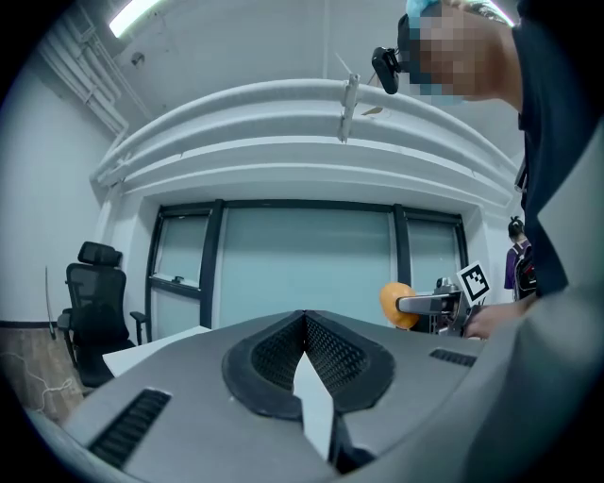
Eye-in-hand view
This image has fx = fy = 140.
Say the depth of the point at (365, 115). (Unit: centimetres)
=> Roughly 67.6 cm.
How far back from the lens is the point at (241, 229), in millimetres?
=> Roughly 1280 mm.
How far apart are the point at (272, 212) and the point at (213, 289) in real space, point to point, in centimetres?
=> Roughly 91.1 cm.
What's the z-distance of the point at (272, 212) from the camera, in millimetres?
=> Roughly 1301 mm.
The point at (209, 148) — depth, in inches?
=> Roughly 36.6 in.
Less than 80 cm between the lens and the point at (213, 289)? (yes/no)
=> No.
